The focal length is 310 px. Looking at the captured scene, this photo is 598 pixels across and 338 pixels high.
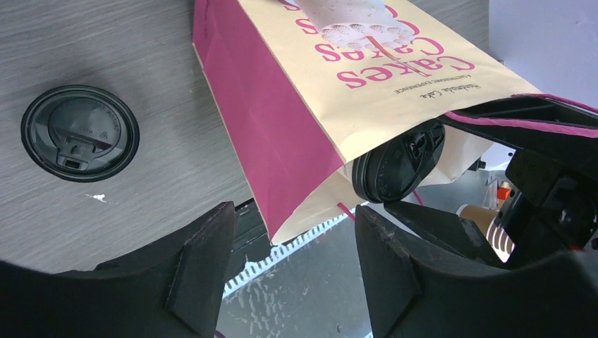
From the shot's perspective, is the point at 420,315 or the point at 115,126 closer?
the point at 420,315

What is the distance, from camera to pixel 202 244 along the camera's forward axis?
0.10 meters

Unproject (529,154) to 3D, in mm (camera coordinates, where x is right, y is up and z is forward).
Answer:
(159, 11, 208)

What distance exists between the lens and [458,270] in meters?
0.07

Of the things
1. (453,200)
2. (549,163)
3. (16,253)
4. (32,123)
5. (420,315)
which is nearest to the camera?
(420,315)

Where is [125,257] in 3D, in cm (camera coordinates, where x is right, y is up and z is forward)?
(-4.6, -2.3, 8.0)

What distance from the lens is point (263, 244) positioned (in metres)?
0.49

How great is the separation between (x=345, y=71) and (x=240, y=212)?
0.32 meters

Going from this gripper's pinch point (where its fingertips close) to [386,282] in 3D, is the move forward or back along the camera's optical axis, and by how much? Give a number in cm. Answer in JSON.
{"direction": "back", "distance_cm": 5.4}

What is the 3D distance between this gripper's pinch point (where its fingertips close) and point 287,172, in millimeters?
44

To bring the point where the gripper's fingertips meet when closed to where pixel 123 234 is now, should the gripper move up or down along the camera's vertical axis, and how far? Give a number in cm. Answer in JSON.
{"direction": "down", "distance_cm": 6.2}

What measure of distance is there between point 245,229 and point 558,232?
1.257 feet

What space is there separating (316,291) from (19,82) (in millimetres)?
530

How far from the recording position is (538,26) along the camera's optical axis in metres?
0.60

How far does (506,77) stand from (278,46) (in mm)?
164

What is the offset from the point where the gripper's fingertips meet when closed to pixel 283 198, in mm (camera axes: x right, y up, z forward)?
(-8, 0, 46)

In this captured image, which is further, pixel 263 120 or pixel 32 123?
pixel 32 123

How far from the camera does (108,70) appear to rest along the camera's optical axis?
33.1 cm

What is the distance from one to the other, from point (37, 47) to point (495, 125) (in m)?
0.41

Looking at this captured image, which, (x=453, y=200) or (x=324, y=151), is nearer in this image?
(x=324, y=151)

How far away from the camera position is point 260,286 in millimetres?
513

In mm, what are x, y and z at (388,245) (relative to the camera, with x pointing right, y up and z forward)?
(27, -23, 92)

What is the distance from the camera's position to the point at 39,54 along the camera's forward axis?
299 mm

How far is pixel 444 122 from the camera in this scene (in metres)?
0.20

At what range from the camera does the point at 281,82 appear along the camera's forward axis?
0.617ft

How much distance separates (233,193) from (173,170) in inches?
3.59

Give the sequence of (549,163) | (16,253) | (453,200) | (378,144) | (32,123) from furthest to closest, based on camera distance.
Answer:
1. (453,200)
2. (16,253)
3. (32,123)
4. (549,163)
5. (378,144)
